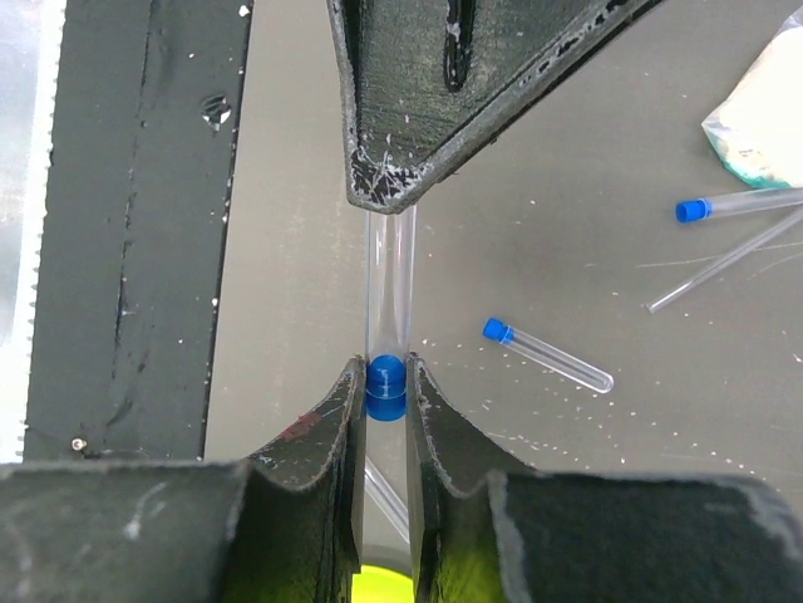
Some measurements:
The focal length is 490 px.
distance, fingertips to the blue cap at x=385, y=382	10 mm
